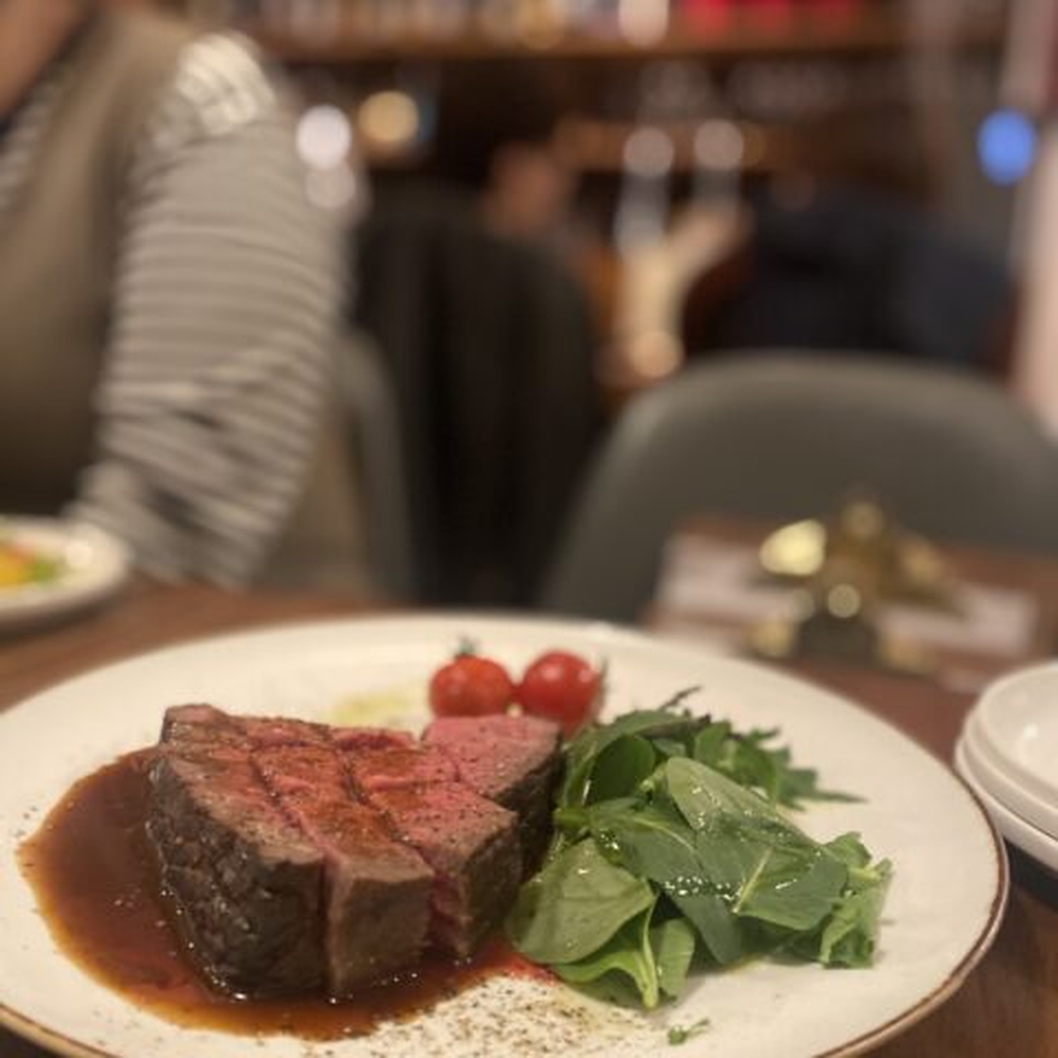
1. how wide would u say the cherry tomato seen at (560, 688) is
0.026m wide.
